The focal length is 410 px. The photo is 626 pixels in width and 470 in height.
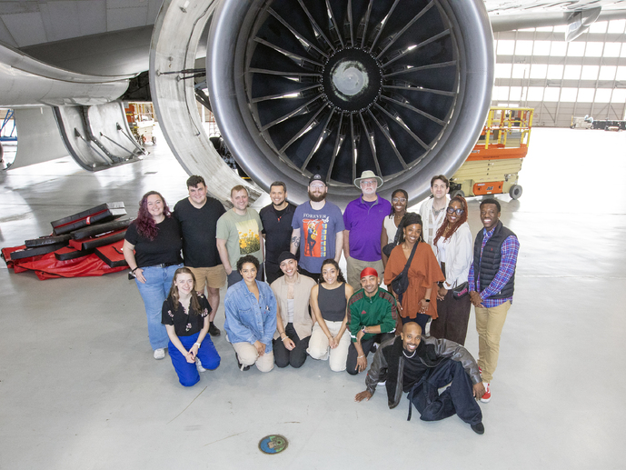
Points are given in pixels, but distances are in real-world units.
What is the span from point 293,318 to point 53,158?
9.54 meters

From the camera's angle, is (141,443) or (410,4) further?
(410,4)

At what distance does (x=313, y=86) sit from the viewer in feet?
11.9

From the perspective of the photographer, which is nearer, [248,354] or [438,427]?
[438,427]

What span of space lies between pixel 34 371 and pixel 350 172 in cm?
310

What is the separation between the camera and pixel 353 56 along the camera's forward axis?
12.2 ft

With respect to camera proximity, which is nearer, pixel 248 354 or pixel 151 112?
pixel 248 354

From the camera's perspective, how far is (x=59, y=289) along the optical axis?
4.17 metres

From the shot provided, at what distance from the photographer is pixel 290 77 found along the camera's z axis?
3.92 meters

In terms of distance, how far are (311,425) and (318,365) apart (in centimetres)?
63

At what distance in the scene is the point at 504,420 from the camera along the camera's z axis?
238 centimetres

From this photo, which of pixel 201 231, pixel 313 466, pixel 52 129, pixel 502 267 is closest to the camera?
pixel 313 466

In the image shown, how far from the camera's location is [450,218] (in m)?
2.79

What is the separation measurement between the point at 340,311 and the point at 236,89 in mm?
1975

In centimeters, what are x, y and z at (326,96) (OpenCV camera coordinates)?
(13, -130, 383)

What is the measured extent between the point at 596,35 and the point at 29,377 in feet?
156

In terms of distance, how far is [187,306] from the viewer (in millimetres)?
2796

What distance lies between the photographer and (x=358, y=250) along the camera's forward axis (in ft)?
10.9

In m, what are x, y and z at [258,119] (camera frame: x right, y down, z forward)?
(-0.48, -1.02, 3.59)

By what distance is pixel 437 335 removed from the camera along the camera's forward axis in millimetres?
2974

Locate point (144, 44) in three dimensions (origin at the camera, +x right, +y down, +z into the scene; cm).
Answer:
(-196, -223, 476)

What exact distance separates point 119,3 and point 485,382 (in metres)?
4.53

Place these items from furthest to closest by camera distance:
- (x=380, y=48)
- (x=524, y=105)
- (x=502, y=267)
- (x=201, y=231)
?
(x=524, y=105), (x=380, y=48), (x=201, y=231), (x=502, y=267)
